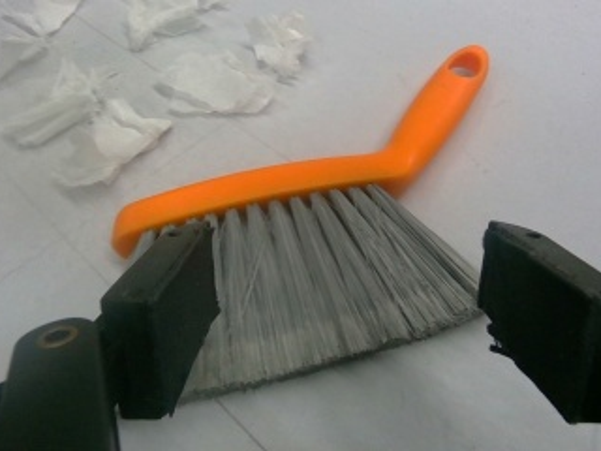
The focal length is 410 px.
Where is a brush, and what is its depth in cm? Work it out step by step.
Pixel: (342, 282)
Endpoints: (304, 161), (391, 347)
Apparent size = √((391 - 304)² + (347 - 161)²) = 205 px
True size ≈ 7.8 cm
Depth = focal length · true size / apparent size = 410 · 7.8 / 205 = 15.6 cm
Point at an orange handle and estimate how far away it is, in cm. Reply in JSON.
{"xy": [387, 168], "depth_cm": 16.7}
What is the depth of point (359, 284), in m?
0.142
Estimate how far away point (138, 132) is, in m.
0.190
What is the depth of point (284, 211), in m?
0.158
